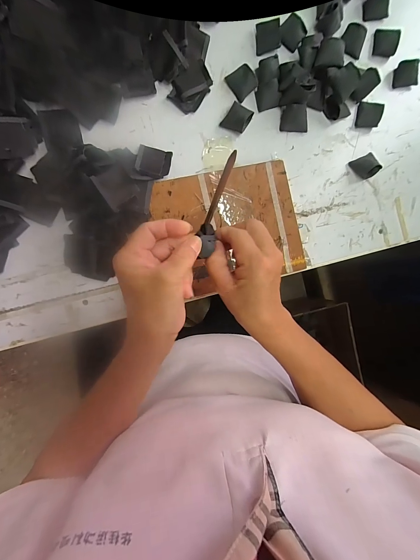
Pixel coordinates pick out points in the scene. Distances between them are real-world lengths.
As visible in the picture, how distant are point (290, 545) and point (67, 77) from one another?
52.0 centimetres

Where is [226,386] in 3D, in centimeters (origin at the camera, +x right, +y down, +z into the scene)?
(2.1, 13.1, 31.5)

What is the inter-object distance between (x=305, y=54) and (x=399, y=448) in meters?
0.528

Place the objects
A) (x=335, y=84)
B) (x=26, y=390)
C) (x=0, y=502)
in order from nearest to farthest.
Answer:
(x=0, y=502) → (x=335, y=84) → (x=26, y=390)

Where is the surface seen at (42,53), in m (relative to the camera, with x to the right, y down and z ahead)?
(-0.206, -0.279, 0.315)

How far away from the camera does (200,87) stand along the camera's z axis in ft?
1.275

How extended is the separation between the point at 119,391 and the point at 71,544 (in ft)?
0.316

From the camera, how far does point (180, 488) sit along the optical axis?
6.93 inches

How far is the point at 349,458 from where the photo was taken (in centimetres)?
20.5

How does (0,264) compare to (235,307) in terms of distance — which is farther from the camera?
(0,264)

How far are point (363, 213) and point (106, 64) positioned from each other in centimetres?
45.3

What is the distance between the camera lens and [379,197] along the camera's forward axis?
440mm

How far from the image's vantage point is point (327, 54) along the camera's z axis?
387 millimetres

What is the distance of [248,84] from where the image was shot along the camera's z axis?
0.397 m

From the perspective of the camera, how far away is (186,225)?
0.235 m

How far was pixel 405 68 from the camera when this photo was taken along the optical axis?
16.82 inches

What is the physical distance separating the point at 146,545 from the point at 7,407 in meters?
1.262

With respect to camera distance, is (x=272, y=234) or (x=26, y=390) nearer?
(x=272, y=234)

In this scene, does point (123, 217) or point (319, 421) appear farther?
point (123, 217)

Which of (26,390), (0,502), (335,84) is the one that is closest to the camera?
(0,502)

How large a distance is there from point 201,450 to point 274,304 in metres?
0.144

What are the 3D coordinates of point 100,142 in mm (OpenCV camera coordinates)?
(-158, -200, 371)

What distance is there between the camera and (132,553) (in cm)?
14.7
